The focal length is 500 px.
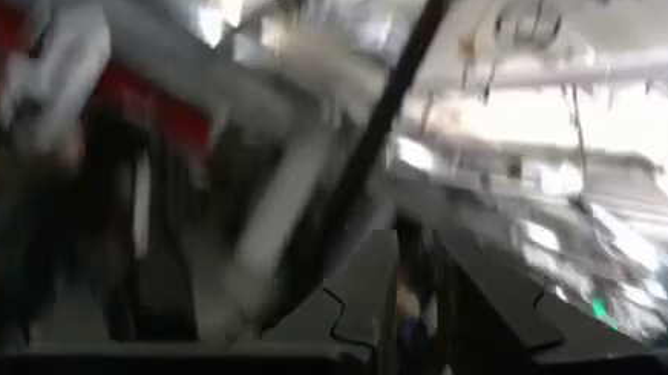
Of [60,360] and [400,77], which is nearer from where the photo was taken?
[60,360]

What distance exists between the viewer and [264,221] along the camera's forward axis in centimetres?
572.7

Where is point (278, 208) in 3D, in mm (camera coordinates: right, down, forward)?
(-624, 239, 5753)

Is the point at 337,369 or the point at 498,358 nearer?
the point at 337,369

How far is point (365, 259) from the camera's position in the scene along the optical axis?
0.09 m

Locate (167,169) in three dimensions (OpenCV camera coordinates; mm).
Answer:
(-176, -20, 544)

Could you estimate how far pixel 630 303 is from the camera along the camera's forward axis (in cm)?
424.0

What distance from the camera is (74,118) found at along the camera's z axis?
253.9 centimetres

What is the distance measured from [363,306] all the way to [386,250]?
0.075 ft

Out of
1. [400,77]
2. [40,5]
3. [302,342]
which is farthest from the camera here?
[40,5]

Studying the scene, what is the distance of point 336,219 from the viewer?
0.78 metres

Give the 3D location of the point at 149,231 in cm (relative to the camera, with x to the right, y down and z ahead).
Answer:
(-18.0, 4.3, 50.4)

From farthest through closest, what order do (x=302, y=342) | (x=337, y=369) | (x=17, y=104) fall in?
(x=17, y=104), (x=302, y=342), (x=337, y=369)

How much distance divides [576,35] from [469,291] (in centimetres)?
291.7

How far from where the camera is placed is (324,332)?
0.06 meters

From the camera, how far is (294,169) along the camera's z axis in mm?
5728

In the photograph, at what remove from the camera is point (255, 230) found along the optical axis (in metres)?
5.76

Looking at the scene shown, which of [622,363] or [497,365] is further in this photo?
[497,365]

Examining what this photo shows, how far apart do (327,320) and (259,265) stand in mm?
5958

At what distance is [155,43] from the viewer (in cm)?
458.9

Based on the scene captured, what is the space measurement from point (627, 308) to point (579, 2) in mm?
3087

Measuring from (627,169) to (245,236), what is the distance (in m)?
4.01

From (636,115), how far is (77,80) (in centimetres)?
304.4
